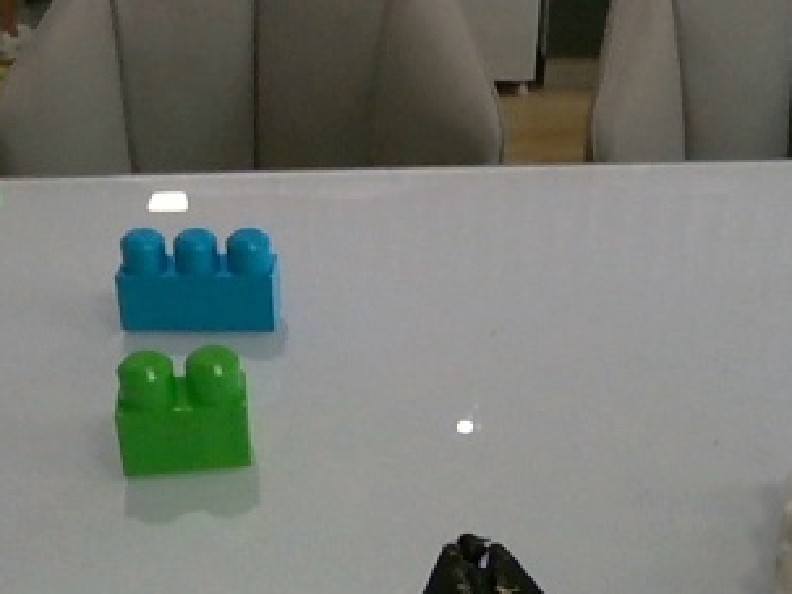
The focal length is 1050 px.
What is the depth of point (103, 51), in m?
1.02
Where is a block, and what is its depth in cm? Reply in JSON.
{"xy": [186, 291], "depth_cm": 62.3}
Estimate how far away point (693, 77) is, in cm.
102.8
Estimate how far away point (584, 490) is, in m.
0.51
